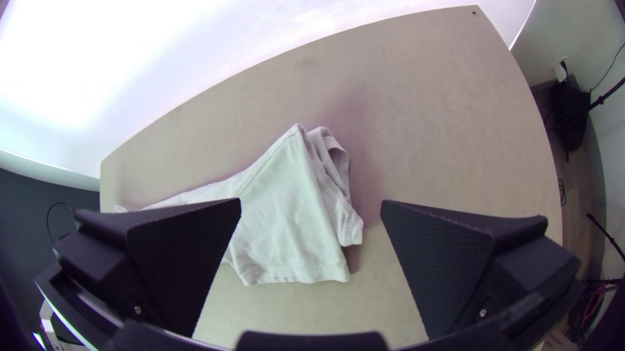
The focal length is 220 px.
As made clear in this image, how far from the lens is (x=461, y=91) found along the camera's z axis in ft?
0.750

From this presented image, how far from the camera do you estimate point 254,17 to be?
0.289m

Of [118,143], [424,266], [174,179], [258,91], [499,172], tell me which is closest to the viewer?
[424,266]

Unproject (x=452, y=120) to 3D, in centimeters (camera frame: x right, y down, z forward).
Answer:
(16.9, -3.3, 22.8)

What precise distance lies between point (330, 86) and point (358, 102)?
0.046 m

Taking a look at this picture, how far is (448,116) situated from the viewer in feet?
0.758

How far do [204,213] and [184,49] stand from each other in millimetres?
351

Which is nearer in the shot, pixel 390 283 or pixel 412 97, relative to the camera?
pixel 390 283

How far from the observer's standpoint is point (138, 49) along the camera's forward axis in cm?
26.8

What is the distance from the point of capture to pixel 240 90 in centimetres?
35.2

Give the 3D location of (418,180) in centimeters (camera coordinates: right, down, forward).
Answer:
(12.1, 3.6, 23.1)

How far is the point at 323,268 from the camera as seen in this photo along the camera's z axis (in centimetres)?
24.5

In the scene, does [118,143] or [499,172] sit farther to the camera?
[118,143]

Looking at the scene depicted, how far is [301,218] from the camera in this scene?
24.1cm

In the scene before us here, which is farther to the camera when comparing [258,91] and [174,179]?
[174,179]

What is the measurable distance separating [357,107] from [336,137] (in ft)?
0.154

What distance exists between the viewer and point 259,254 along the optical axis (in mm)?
277

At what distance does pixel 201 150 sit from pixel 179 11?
236mm

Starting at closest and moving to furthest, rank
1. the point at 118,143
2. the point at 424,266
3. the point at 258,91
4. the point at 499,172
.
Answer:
1. the point at 424,266
2. the point at 499,172
3. the point at 258,91
4. the point at 118,143

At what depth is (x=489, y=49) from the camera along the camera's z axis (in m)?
0.219

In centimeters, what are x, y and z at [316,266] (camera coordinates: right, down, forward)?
(0.6, 14.6, 24.9)

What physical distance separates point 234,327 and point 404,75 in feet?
1.524

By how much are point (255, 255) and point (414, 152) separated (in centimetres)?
24.6
